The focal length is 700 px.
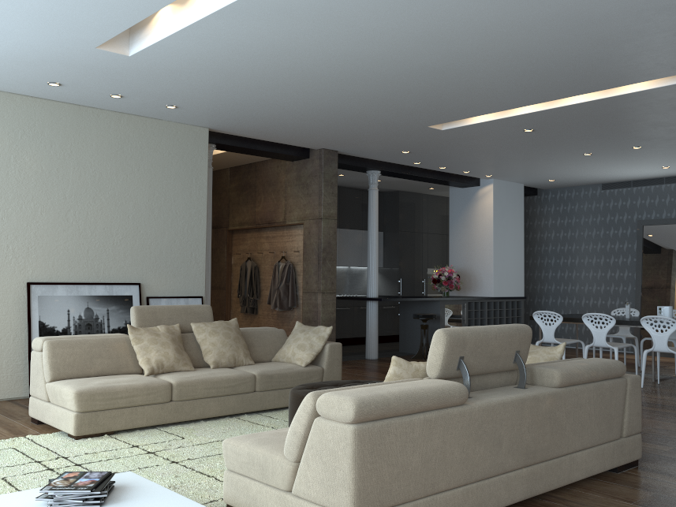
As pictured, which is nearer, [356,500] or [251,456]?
[356,500]

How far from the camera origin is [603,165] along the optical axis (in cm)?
1057

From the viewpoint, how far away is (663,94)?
657 centimetres

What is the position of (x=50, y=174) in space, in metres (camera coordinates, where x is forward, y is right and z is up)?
(7.17, -2.91, 0.80)

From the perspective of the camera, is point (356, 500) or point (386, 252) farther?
point (386, 252)

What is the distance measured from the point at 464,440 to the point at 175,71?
13.9 ft

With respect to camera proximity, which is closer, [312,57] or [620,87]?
[312,57]

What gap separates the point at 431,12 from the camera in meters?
4.67

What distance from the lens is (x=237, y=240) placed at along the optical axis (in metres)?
11.3

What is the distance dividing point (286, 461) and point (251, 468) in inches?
11.8

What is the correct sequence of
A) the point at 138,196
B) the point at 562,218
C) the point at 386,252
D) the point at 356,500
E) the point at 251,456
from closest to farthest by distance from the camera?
the point at 356,500
the point at 251,456
the point at 138,196
the point at 562,218
the point at 386,252

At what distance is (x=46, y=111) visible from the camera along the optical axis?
7.15 m

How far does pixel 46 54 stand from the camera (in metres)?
5.73

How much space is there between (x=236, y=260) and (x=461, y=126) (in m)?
4.69

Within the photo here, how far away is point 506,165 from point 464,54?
5408mm

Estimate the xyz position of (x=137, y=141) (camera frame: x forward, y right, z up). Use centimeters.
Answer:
(779, -222, 124)

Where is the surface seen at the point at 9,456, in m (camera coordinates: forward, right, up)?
(4.59, -2.12, -1.31)

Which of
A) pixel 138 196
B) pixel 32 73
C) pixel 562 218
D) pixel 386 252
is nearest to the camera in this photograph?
pixel 32 73

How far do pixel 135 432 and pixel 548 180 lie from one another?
354 inches

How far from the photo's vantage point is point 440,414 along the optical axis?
10.6 feet

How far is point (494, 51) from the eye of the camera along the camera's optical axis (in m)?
5.45

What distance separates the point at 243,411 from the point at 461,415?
3.09 metres

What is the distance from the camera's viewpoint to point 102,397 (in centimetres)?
521
